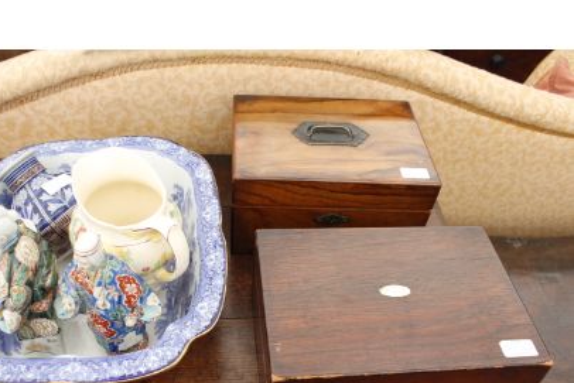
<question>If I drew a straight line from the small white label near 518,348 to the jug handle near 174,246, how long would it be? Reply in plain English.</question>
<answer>The direct distance between the small white label near 518,348 and the jug handle near 174,246 works out to 370 millimeters.</answer>
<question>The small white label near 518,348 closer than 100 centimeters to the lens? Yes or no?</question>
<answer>yes</answer>
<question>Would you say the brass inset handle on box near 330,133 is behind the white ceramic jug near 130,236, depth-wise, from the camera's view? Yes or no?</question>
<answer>yes</answer>
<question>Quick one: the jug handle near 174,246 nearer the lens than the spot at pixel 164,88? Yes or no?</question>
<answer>yes</answer>
